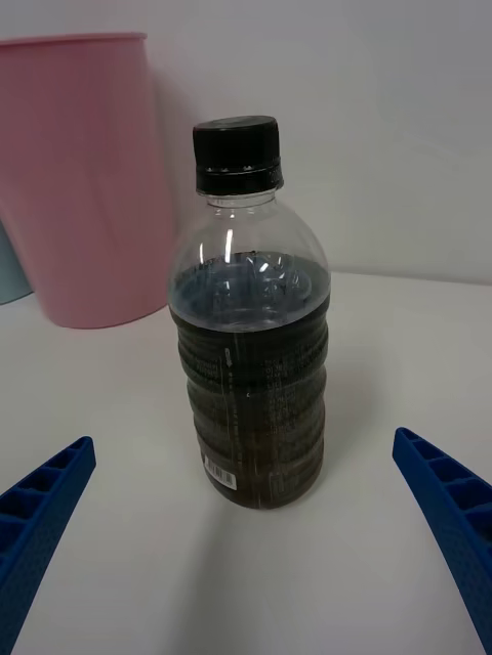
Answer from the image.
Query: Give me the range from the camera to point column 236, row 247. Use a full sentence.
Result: Along the camera's viewing axis, point column 236, row 247 is 14.8 cm out.
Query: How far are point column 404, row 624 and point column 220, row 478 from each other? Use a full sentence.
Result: The actual distance between point column 404, row 624 and point column 220, row 478 is close to 10.0 cm.
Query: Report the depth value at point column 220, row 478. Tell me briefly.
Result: Point column 220, row 478 is at a depth of 20.5 cm.
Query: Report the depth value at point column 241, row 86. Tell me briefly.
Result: The depth at point column 241, row 86 is 36.0 cm.
